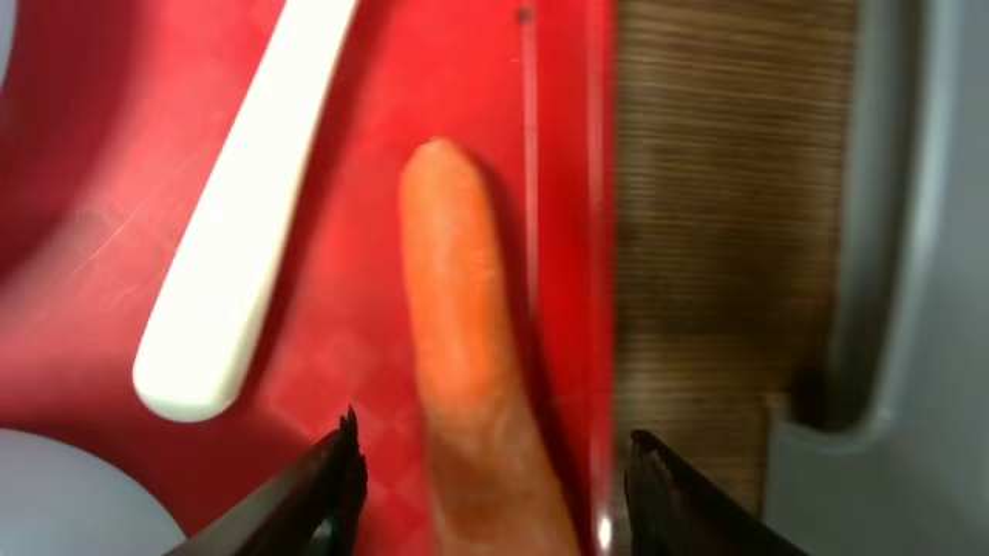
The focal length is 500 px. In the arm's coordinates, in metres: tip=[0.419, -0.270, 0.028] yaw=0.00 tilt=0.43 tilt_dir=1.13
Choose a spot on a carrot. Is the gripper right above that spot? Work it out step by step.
Carrot: pixel (499, 508)
Spot straight below the gripper: (481, 436)
Gap right in the image ≈ 0.003 m
Gap up in the image ≈ -0.015 m
Image right, in the arm's axes = (cos(yaw), sin(yaw)) = (cos(0.00), sin(0.00)) = (1.000, 0.000)
Image up, in the arm's axes = (-sin(yaw), cos(yaw)) = (0.000, 1.000)
Move = gap right × image right + gap up × image up = 0.003 × (1.000, 0.000) + (-0.015) × (0.000, 1.000) = (0.003, -0.015) m
New position = tip + move = (0.419, -0.270) + (0.003, -0.015) = (0.422, -0.285) m
Distance to move = √(0.003² + (-0.015)²) = 0.015 m
Lined up (within 0.02 m)? 0.015 < 0.02, so yes
